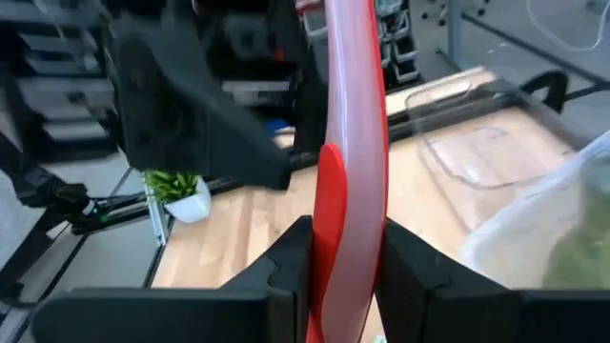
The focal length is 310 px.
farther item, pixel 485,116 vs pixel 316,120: pixel 485,116
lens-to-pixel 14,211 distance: 2062 millimeters
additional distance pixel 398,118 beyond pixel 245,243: 107 millimeters
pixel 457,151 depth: 540 millimeters
